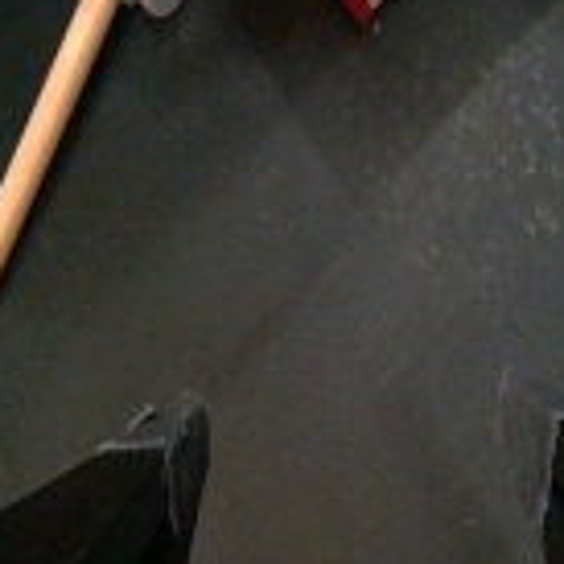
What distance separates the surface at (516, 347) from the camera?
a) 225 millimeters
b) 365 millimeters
a)
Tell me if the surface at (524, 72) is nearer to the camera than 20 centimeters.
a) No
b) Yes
a)
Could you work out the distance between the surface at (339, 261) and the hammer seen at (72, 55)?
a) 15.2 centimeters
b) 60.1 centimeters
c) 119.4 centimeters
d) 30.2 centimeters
a)
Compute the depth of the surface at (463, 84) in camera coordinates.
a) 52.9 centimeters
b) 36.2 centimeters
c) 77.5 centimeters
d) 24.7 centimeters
d)
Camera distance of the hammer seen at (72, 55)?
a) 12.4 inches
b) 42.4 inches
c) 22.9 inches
a)
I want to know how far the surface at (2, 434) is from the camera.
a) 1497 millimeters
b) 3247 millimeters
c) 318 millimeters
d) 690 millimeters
c)
